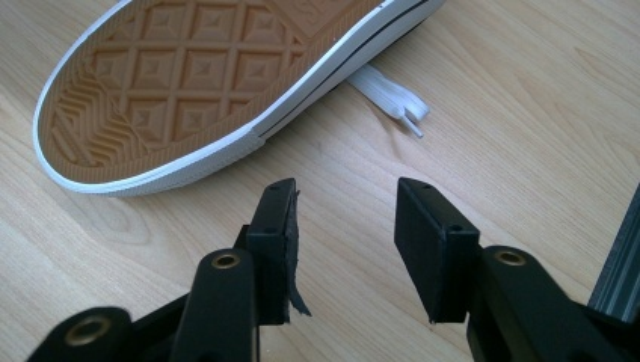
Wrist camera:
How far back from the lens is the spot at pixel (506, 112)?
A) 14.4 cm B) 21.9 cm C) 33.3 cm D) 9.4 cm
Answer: B) 21.9 cm
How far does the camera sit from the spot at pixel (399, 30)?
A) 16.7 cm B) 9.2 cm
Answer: A) 16.7 cm
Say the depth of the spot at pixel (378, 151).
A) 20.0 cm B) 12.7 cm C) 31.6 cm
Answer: A) 20.0 cm
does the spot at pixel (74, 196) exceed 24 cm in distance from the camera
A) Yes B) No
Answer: B) No
